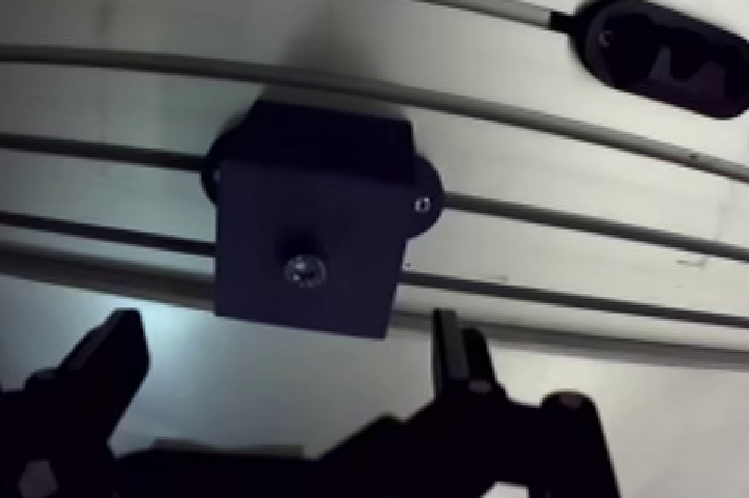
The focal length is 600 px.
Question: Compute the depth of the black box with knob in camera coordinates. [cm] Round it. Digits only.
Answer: 22

